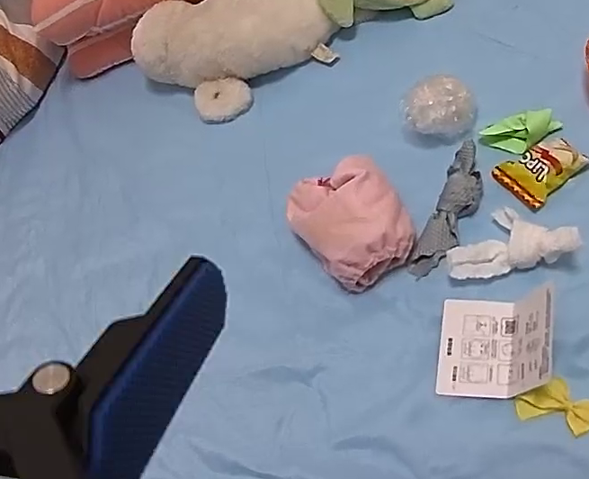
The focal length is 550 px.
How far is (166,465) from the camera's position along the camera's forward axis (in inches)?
19.95

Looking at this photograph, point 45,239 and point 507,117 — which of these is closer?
point 507,117

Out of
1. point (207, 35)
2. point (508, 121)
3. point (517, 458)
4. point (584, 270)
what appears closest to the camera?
point (517, 458)

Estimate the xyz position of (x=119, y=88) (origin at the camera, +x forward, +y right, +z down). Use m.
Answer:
(0.825, -0.286, -0.218)

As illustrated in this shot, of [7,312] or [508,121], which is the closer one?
[508,121]

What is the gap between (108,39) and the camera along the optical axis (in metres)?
0.80

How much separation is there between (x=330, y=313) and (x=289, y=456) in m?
0.14

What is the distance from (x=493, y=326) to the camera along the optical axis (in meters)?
0.46

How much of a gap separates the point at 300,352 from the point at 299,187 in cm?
16.4

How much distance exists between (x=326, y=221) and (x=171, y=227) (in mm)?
231

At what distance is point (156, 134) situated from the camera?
735mm

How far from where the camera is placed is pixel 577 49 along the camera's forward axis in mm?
562

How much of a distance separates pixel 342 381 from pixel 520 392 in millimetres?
155

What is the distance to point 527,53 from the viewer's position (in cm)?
58.6

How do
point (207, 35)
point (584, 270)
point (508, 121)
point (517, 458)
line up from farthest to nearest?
1. point (207, 35)
2. point (508, 121)
3. point (584, 270)
4. point (517, 458)

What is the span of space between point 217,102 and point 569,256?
0.46 meters

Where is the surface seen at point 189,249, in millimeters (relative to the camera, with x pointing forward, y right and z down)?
(621, -120, 15)

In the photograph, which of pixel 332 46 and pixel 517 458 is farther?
pixel 332 46

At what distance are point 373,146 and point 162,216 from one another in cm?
26.8

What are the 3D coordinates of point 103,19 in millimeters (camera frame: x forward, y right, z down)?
(746, -300, -301)

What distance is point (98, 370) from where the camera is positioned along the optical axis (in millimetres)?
94

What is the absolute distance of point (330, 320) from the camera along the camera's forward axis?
52.1 cm

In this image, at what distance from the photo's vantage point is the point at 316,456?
1.516 ft
